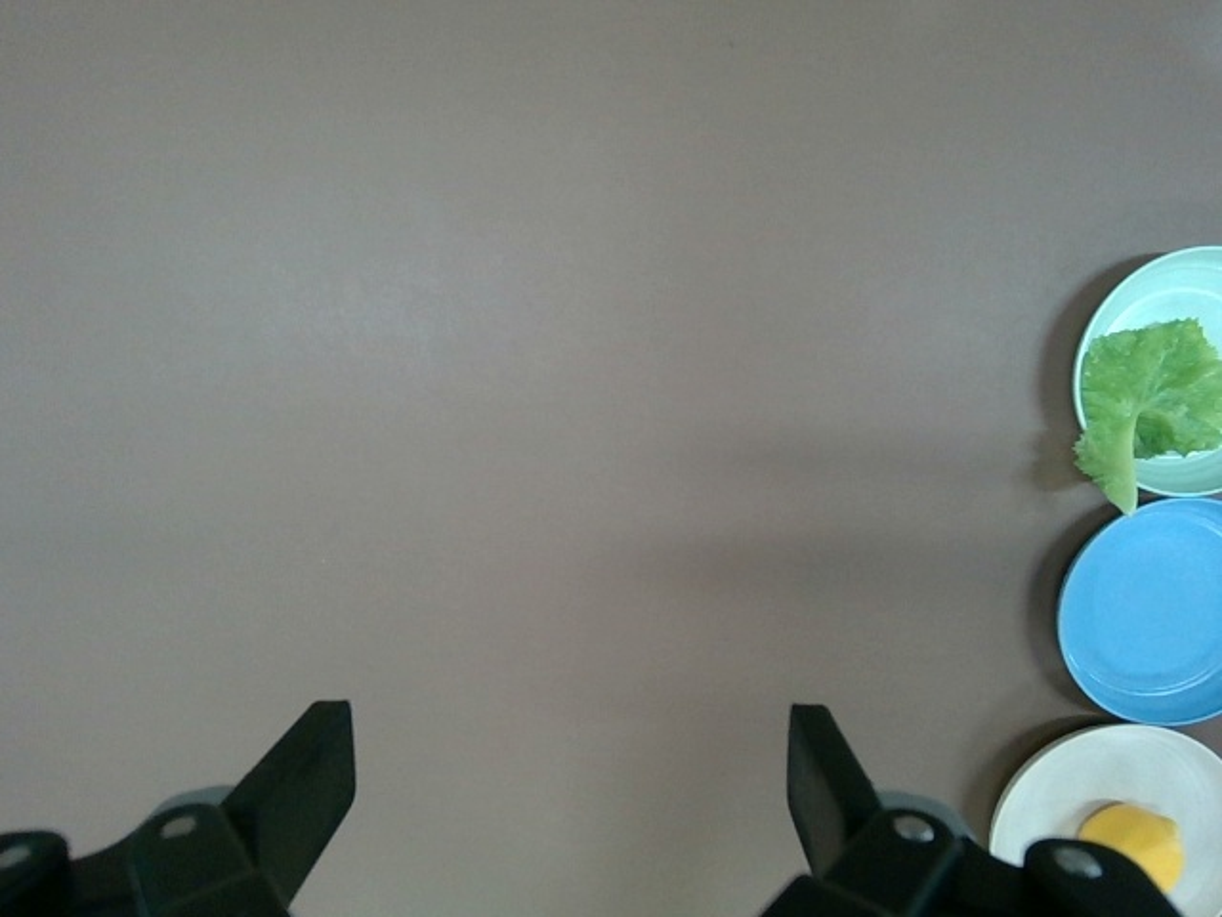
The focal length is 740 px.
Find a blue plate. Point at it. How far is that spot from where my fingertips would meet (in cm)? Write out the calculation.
Where the fingertips would meet: pixel (570, 746), depth ≈ 16.4 cm
Blue plate: pixel (1138, 625), depth ≈ 63.0 cm
Ahead = object depth − fingertip depth = 63.0 − 16.4 = 46.6 cm
Right of the fingertips ≈ 45.9 cm
Down from the fingertips ≈ 7.4 cm
Straight-line distance = √(ahead² + right² + down²) = √(46.6² + 45.9² + 7.4²) = 65.8 cm
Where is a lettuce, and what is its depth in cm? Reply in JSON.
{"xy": [1152, 381], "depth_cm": 59.1}
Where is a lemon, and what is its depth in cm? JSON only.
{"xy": [1142, 835], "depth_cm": 63.6}
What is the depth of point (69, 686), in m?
0.64
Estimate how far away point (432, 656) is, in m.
0.64
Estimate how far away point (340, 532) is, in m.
0.62
